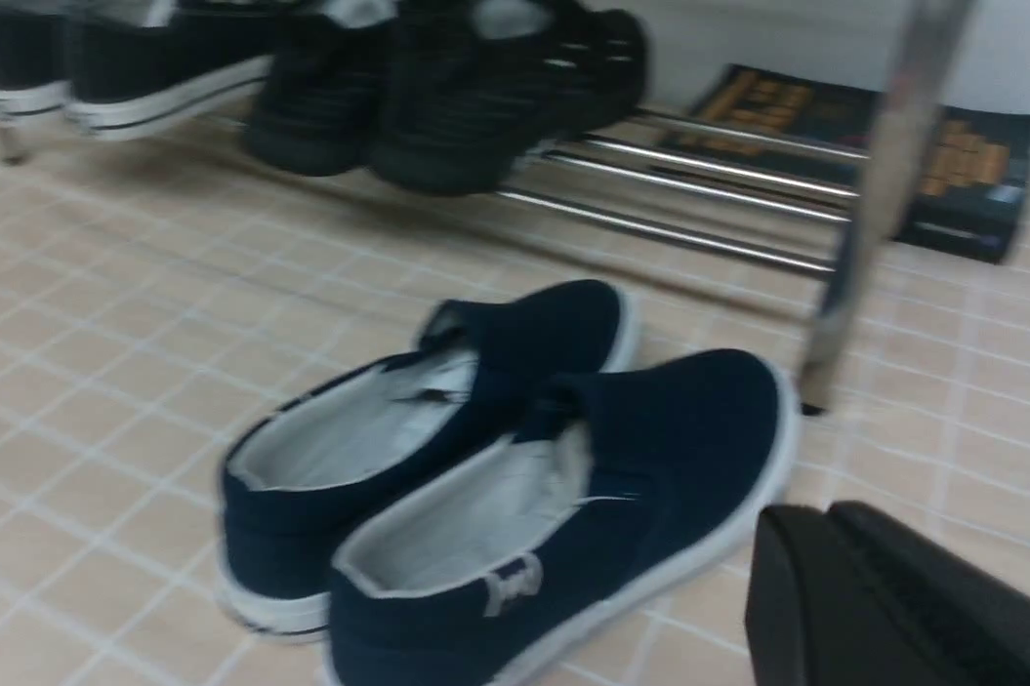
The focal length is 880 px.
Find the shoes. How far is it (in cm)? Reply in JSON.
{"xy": [506, 458], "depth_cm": 37.4}
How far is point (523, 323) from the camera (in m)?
0.420
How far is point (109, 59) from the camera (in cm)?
53.9
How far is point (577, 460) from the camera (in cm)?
36.5
